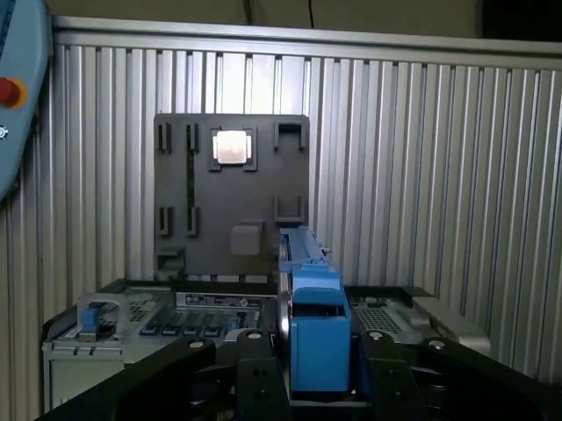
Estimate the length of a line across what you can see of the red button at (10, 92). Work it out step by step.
Physical span ≈ 3.0 cm
Opposite edges: (10, 81), (10, 106)
Span in the image = 106 - 81 = 25 px
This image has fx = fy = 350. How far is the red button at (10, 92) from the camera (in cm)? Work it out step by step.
Distance from the camera = focal length * physical span / span in the image = 350 * 3.0 / 25 = 42.0 cm
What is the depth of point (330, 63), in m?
0.464
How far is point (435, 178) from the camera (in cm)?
48.0
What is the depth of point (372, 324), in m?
0.378
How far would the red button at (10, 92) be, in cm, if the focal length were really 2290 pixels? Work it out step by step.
Distance from the camera = focal length * physical span / span in the image = 2290 * 3.0 / 25 = 274.8 cm
